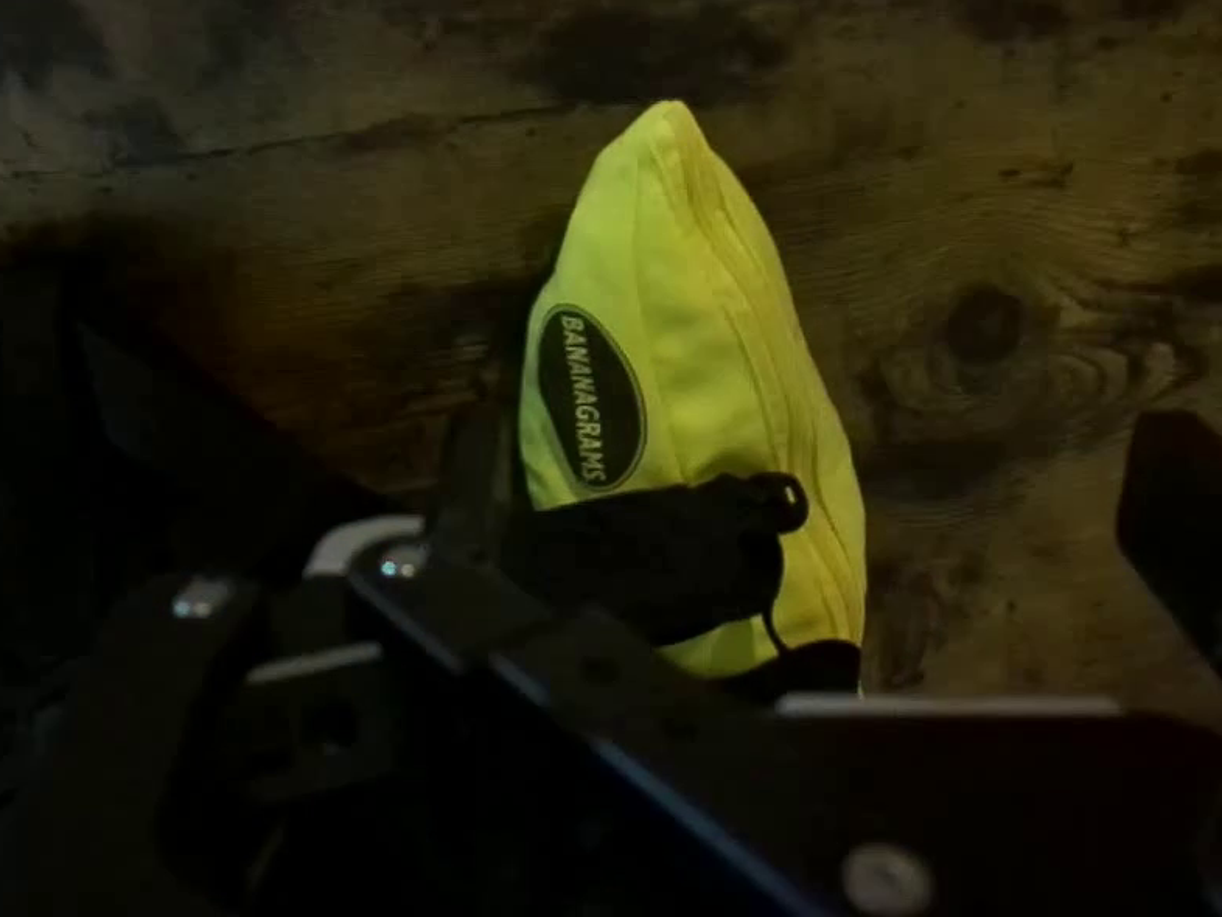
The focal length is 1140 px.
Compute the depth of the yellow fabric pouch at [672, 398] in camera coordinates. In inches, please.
Approx. 11.2 inches.
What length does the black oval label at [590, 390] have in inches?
Approx. 1.9 inches.
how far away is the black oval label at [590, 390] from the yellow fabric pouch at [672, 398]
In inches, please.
Approx. 0.9 inches.
